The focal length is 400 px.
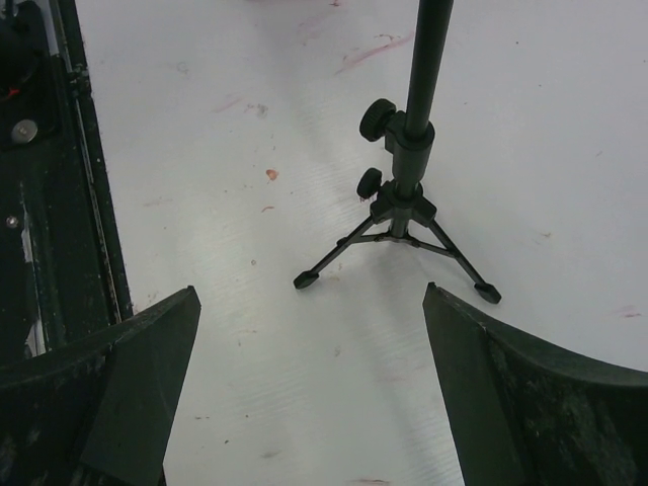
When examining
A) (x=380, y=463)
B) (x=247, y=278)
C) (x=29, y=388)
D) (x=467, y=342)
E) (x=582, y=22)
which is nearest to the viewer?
(x=29, y=388)

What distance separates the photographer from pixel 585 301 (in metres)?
0.31

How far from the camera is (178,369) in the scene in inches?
5.06

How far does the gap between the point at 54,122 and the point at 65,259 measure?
0.516 ft

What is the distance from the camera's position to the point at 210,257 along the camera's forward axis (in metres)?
0.36

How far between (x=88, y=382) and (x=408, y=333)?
0.880 feet

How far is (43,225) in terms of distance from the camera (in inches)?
15.27

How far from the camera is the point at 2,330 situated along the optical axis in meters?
0.36

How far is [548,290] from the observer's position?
1.037ft

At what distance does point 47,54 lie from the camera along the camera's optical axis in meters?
0.45

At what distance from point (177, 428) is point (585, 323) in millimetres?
334

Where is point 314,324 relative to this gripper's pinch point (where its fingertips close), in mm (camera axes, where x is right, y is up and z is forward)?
(-4, -46, 181)

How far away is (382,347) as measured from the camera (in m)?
0.32

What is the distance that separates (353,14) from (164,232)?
0.980 ft

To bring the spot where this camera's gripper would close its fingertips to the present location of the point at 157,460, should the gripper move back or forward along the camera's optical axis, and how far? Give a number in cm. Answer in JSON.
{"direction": "back", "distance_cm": 3.7}

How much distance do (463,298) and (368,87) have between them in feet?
0.73

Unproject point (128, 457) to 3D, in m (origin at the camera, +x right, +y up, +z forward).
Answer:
(-0.049, -0.052, 0.096)

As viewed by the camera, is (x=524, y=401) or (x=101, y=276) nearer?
(x=524, y=401)

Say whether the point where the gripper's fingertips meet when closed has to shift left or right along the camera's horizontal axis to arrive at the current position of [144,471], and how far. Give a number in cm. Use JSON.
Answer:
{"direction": "left", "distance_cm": 4.2}

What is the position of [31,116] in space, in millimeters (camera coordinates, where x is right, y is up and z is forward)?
(-318, 138, 423)

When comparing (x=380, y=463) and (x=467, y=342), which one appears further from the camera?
(x=380, y=463)

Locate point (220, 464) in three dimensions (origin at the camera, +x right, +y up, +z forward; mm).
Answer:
(-83, -171, 307)

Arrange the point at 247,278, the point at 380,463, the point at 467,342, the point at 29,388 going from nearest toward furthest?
the point at 29,388 → the point at 467,342 → the point at 380,463 → the point at 247,278

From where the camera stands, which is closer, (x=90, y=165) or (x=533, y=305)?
(x=533, y=305)

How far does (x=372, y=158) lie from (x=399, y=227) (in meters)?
0.10

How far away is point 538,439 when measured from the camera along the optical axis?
0.230 ft

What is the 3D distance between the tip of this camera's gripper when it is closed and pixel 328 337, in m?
0.18
